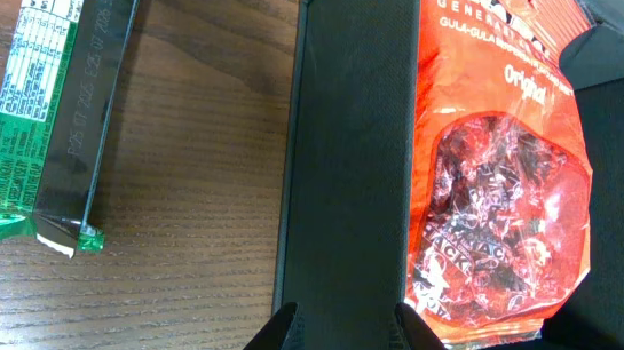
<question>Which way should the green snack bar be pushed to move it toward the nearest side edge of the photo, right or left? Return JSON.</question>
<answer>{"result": "left"}</answer>
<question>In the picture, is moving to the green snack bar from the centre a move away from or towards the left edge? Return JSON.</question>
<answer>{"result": "towards"}</answer>
